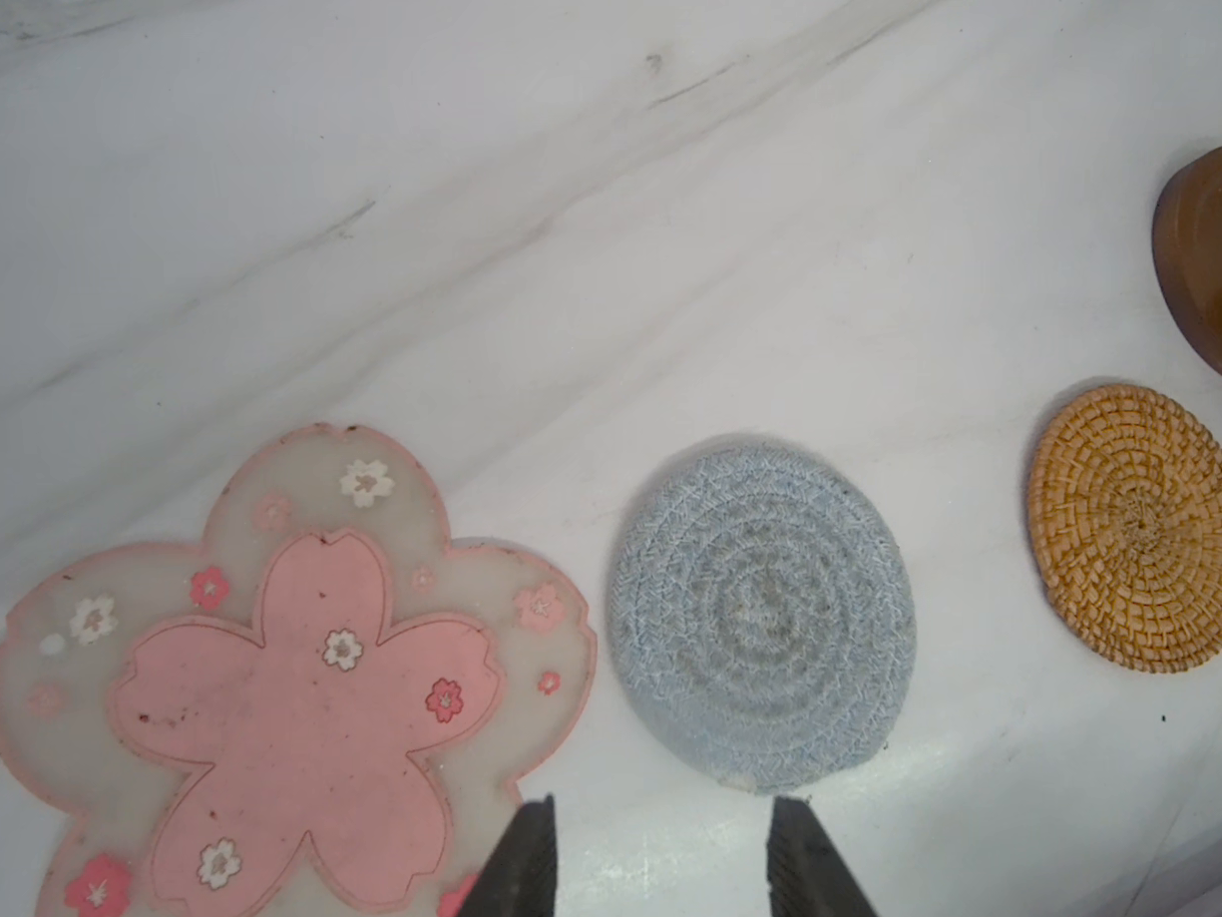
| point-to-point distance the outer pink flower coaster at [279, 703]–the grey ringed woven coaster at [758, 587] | 144 mm |
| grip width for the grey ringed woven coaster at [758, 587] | 105 mm |
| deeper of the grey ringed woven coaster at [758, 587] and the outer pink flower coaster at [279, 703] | the grey ringed woven coaster |
